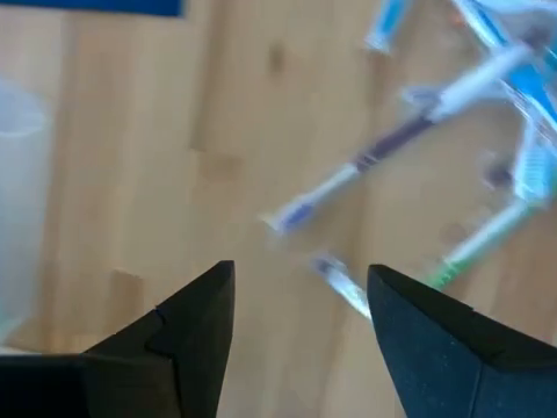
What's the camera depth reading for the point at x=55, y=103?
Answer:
It's about 257 millimetres away.
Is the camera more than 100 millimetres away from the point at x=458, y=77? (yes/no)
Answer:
Yes
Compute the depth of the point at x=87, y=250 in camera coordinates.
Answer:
Somewhere near 266 millimetres.
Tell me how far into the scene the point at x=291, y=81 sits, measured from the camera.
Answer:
About 246 millimetres from the camera.
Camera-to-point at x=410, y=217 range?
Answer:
Its depth is about 250 millimetres.
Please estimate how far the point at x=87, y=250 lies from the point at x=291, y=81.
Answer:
About 186 millimetres apart.
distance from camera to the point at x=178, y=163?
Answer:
It's 256 millimetres away.
